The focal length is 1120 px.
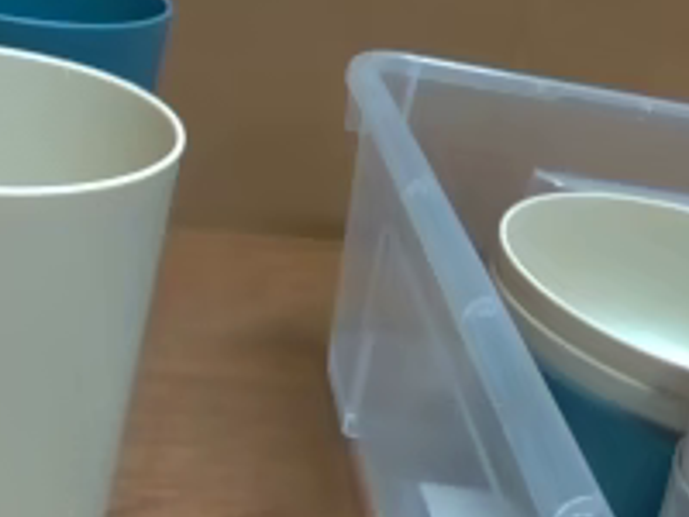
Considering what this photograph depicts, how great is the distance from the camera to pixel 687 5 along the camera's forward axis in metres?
0.616

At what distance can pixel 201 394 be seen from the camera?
1.524 feet

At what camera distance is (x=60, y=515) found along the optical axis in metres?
0.247

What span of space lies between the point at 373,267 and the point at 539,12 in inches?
9.70

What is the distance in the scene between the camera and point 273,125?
1.988 feet

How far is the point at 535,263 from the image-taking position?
43.8 cm

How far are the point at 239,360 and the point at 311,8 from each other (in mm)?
194

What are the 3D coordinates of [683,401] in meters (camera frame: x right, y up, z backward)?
(0.107, -0.045, -0.355)

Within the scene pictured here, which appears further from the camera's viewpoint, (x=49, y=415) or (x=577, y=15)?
(x=577, y=15)

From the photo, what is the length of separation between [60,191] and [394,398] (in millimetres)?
194

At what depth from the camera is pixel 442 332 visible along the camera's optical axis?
0.940 ft

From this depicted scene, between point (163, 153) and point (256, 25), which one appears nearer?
point (163, 153)

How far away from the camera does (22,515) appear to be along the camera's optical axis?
238 millimetres

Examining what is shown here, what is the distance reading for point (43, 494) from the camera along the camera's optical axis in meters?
0.239

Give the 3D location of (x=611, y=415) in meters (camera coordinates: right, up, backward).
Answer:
(0.087, -0.052, -0.369)

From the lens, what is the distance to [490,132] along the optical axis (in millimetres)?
492

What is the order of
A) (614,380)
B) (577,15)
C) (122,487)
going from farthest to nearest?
(577,15) > (122,487) > (614,380)

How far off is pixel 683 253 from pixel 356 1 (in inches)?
8.46

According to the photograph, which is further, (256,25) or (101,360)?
(256,25)

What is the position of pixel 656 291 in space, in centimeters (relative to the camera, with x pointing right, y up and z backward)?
(12.6, -1.4, -46.0)

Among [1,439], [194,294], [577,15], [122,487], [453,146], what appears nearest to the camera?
[1,439]

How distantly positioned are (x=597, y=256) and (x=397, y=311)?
126mm

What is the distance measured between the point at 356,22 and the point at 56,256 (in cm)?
40.3
